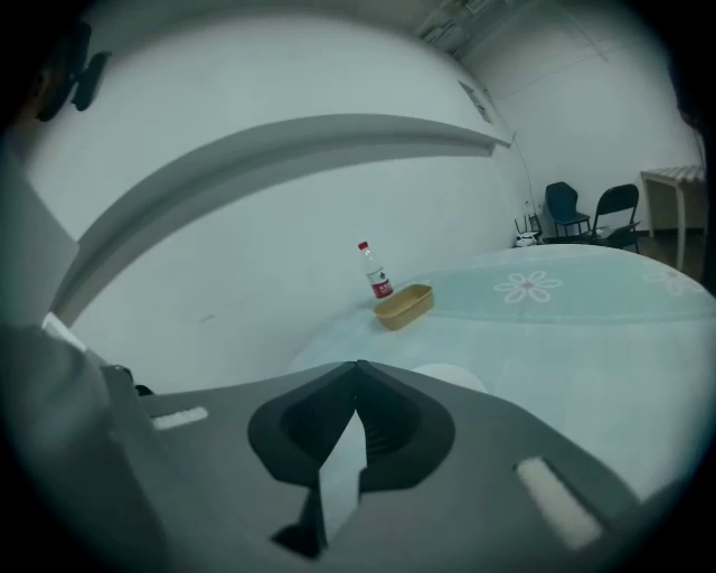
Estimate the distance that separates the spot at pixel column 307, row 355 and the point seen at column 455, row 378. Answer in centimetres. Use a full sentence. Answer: The direct distance between the spot at pixel column 307, row 355 and the point seen at column 455, row 378 works out to 42.2 centimetres.
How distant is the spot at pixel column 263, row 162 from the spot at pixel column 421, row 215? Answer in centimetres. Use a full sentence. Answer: The spot at pixel column 421, row 215 and the spot at pixel column 263, row 162 sit about 81.7 centimetres from each other.
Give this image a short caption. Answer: Gripper facing a bottle and tan container
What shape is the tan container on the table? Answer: Rectangular with rounded corners
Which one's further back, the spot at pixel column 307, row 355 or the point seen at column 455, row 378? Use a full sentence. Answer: Measured from the camera, the farther of the spot at pixel column 307, row 355 and the point seen at column 455, row 378 is the spot at pixel column 307, row 355.
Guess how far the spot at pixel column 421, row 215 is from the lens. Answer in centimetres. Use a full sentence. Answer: The distance between the lens and the spot at pixel column 421, row 215 is 87.8 centimetres.
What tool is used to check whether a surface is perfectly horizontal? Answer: A spirit level
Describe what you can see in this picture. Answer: A dark gripper reaches toward a table with a pale green floral covering, where a red-capped bottle and a tan container stand near a white wall, with dark chairs in the background.
